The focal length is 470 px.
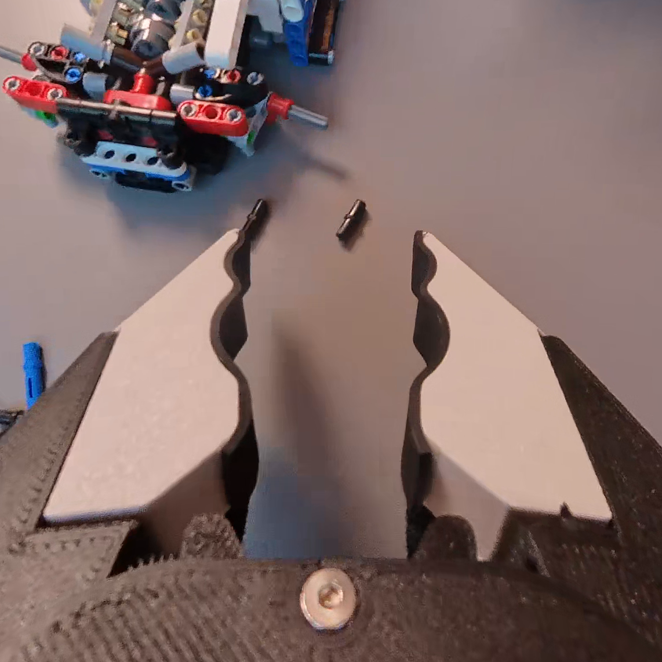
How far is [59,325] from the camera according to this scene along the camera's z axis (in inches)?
6.70

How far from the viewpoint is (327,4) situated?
0.594 feet

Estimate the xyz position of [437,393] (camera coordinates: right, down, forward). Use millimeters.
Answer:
(18, 10, 82)

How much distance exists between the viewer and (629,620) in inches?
2.21

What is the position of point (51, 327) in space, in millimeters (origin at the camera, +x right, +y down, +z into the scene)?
(-101, -3, 170)

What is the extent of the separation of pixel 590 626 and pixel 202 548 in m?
0.044

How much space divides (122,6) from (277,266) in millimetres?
109

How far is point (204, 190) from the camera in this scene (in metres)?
0.177

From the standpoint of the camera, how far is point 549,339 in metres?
0.093

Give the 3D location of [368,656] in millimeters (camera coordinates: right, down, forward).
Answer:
(4, 31, 50)

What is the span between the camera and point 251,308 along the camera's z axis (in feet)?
0.558

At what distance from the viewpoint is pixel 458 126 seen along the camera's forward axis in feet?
0.586

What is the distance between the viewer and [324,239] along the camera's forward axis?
0.173 metres

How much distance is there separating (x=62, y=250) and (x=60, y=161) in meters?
0.038

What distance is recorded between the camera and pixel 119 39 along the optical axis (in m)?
0.153
